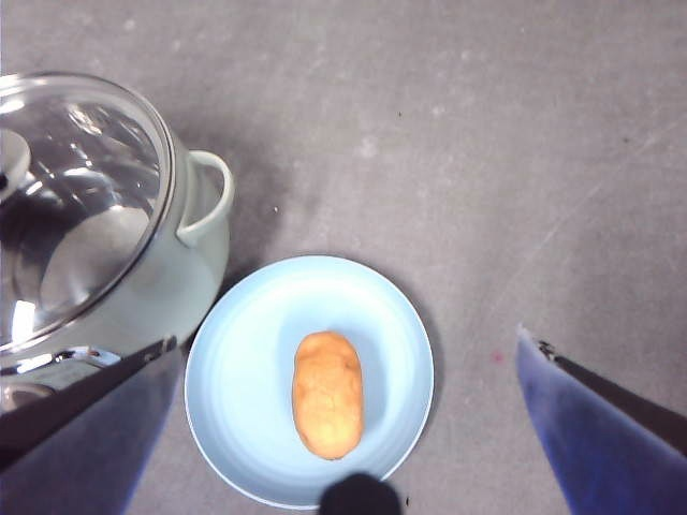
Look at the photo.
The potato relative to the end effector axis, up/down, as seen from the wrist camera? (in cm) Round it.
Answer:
I'd say 15 cm down.
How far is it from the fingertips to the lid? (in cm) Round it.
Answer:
42 cm away.
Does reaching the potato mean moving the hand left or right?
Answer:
That's left.
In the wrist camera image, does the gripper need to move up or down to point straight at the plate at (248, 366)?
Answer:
It's down.
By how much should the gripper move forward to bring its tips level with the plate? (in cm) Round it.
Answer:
The plate: 24 cm.
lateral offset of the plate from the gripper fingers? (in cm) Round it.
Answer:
Maybe 9 cm left.
